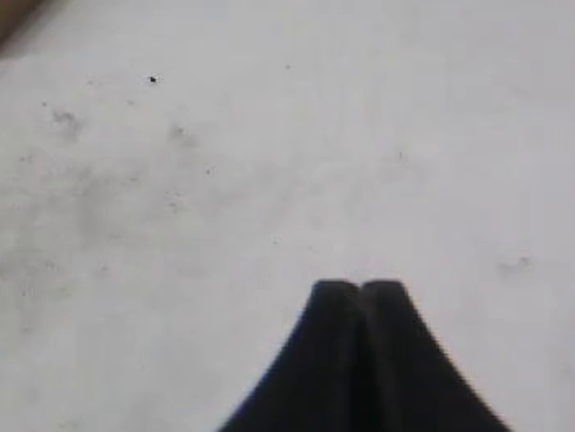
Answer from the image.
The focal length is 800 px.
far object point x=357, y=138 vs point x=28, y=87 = point x=28, y=87
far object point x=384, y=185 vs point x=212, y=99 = point x=212, y=99
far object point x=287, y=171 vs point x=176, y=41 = point x=176, y=41
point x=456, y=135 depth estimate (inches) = 12.4
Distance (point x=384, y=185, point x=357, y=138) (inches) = 1.2
